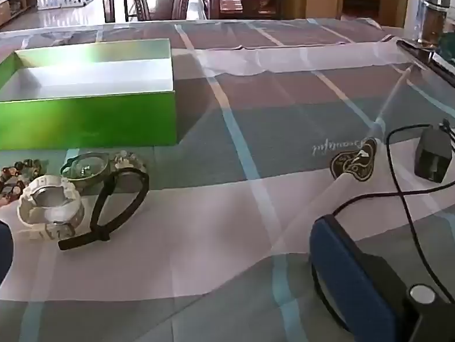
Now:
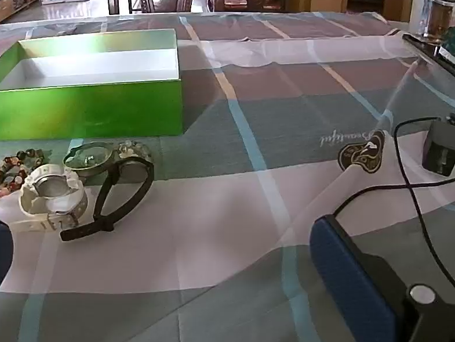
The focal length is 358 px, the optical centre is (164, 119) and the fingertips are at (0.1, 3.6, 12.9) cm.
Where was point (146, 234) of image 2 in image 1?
[142, 243]
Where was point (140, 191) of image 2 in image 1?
[136, 201]
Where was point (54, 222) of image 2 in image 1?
[51, 231]
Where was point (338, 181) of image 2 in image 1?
[329, 190]
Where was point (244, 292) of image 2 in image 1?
[237, 300]
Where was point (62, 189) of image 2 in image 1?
[60, 199]
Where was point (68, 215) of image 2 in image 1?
[65, 225]
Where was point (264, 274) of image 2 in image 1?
[256, 282]
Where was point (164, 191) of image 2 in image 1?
[159, 200]
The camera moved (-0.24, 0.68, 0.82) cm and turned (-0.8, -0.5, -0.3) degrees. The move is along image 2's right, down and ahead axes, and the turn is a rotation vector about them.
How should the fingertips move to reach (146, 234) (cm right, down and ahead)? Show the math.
In image 1: (142, 243)
Lens distortion: small
Without the rotation = (142, 243) rotated by (0.8, 0.5, 0.3) degrees = (145, 237)
Shift in y = 237 - 234 = 3 px, too small to triangulate
Estimated depth ~ 30.3 cm
Right of the camera ~ -1.6 cm
Down from the camera ~ 10.2 cm
Offset = (right, down, depth) - fingertips = (-1.6, 10.2, 30.3) - (0.1, 3.6, 12.9) = (-1.7, 6.6, 17.4) cm
Would the fingertips close on that exact spot? no
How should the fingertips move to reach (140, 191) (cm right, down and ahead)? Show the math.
In image 1: (136, 201)
Lens distortion: small
Without the rotation = (136, 201) rotated by (0.8, 0.5, 0.3) degrees = (139, 196)
Shift in y = 196 - 191 = 5 px, too small to triangulate
Estimated depth ~ 33.1 cm
Right of the camera = (x - centre x) * depth / focal length = (140 - 164) * 33.1 / 358 = -2.2 cm
Down from the camera = (y - centre y) * depth / focal length = (191 - 119) * 33.1 / 358 = 6.7 cm
Offset = (right, down, depth) - fingertips = (-2.2, 6.7, 33.1) - (0.1, 3.6, 12.9) = (-2.3, 3.1, 20.2) cm
Would the fingertips close on that exact spot? no
